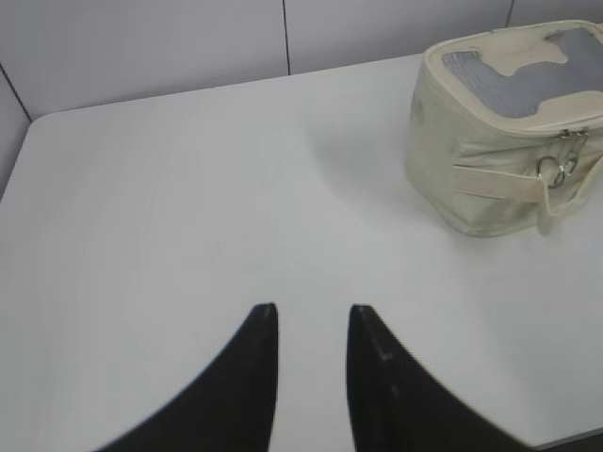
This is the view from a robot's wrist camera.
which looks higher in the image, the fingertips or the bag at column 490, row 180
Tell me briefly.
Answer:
The bag at column 490, row 180 is higher in the image.
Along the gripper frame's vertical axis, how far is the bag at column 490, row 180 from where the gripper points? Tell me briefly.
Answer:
The gripper should go 0.046 meters down.
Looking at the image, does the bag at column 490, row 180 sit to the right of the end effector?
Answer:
Yes
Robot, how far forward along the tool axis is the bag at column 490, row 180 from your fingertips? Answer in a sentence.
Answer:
Measured along the approach axis, the fingertips are short of the bag at column 490, row 180 by 0.292 meters.
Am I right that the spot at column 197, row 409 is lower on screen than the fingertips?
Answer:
Yes.
